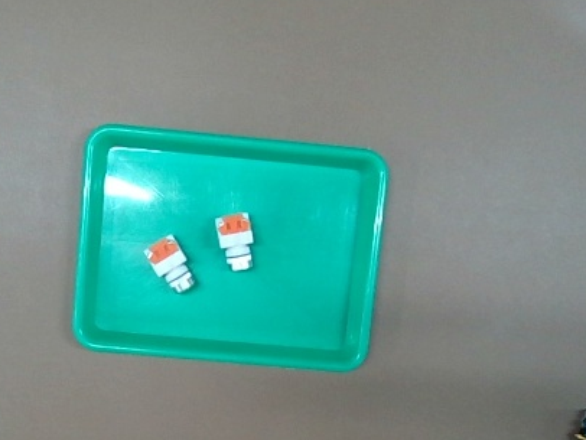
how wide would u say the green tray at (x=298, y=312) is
0.339 m
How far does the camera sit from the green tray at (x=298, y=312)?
0.663 m
